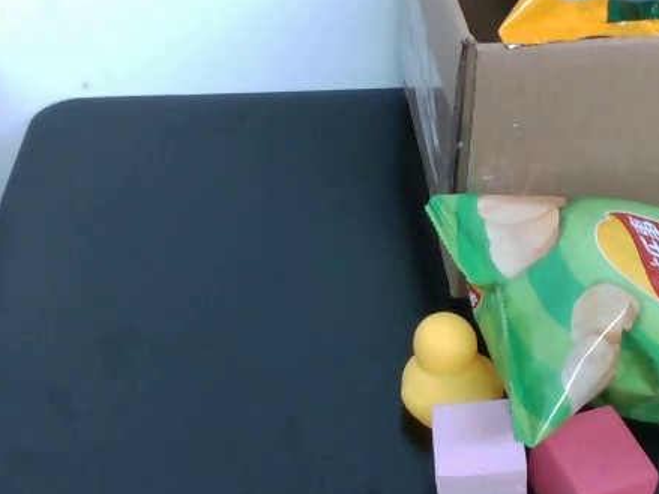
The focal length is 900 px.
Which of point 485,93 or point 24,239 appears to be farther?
point 24,239

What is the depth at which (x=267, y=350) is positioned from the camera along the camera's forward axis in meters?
0.46

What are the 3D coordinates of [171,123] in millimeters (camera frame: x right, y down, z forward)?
(-107, -84, 624)

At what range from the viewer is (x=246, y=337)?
1.519 feet

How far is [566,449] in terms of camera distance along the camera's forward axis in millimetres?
369

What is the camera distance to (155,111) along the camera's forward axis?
0.64 metres

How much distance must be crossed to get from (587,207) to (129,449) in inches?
9.10

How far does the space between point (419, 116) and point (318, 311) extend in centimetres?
14.6

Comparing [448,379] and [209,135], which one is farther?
[209,135]

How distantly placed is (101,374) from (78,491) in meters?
0.07

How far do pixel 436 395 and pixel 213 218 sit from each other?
196 millimetres

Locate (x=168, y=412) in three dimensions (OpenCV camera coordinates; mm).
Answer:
(-75, 77, 428)

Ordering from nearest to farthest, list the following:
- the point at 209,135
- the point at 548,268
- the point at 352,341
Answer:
the point at 548,268 < the point at 352,341 < the point at 209,135

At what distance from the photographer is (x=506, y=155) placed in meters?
0.41

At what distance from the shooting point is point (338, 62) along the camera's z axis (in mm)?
641

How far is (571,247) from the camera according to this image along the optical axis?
37.7 centimetres

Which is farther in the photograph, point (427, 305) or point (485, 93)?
point (427, 305)

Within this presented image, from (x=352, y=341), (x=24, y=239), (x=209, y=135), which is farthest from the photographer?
(x=209, y=135)

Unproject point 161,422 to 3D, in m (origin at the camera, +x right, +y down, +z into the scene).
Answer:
(-0.077, 0.081, 0.423)

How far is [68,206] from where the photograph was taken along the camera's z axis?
55.4cm

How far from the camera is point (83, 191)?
56.6cm

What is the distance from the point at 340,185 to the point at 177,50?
0.16 m

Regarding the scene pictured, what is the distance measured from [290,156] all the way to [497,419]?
0.872 feet
